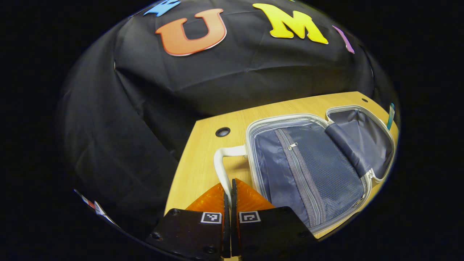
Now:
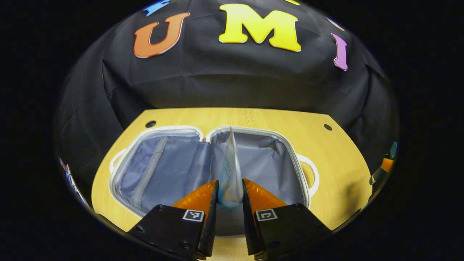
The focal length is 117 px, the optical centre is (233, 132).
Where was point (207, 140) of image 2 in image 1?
[334, 122]
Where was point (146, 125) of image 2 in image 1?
[217, 134]
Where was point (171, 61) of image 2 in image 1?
[226, 56]
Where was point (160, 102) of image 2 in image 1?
[218, 106]
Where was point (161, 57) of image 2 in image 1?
[210, 53]
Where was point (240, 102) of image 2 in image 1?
[303, 92]
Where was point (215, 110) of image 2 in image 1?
[285, 104]
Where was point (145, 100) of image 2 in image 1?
[196, 108]
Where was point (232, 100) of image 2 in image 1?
[297, 91]
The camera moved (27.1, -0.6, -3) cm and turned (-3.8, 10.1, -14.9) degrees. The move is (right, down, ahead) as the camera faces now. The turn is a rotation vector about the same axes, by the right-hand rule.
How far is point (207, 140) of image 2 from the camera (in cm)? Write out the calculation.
In image 1: (334, 122)
Lens distortion: too large to triangulate
Estimated depth ~ 27.6 cm
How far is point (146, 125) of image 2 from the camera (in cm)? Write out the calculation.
In image 1: (217, 134)
Lens distortion: too large to triangulate
Estimated depth ~ 42.1 cm
